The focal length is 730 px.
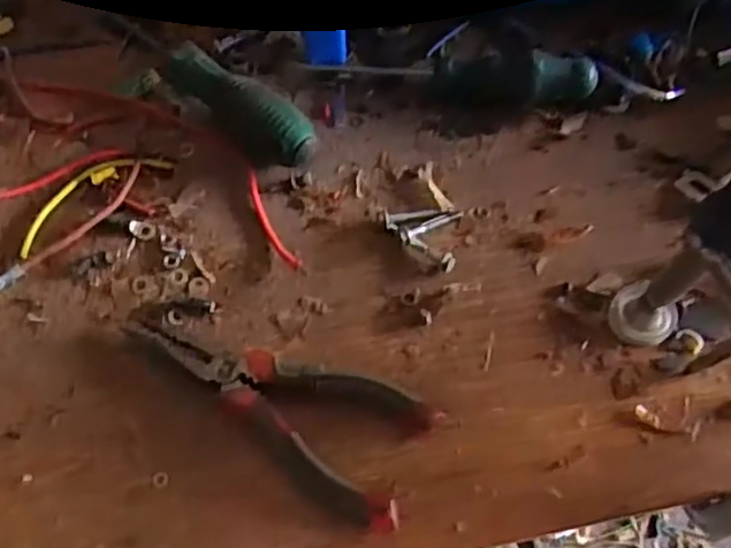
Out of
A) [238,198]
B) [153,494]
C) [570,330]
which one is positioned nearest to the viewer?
[153,494]

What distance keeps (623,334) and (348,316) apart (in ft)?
0.427

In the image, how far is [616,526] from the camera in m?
1.005

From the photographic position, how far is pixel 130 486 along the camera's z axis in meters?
0.321

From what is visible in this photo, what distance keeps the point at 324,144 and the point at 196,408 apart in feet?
0.563

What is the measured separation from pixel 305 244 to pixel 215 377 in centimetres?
8.9

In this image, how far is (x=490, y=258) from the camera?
0.377 m

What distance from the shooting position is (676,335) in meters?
0.355

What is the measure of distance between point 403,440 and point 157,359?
4.82 inches

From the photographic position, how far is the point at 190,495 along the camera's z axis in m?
0.320

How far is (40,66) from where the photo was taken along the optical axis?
0.448 m

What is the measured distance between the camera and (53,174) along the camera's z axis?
406 mm

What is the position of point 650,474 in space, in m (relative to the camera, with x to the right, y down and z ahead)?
(0.122, 0.086, 0.323)

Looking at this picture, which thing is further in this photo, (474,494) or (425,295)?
(425,295)

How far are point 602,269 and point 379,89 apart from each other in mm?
166

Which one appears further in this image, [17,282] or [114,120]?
[114,120]

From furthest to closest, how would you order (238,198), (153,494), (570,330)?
(238,198) > (570,330) > (153,494)

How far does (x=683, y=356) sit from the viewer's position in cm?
35.0

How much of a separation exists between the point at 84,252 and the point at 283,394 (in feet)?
0.450

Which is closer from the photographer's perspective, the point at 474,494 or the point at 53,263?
the point at 474,494

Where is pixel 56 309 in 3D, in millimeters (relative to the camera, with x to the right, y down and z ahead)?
(-157, 18, 364)

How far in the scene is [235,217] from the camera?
392 mm

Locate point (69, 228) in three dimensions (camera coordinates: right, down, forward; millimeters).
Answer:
(-159, -24, 385)
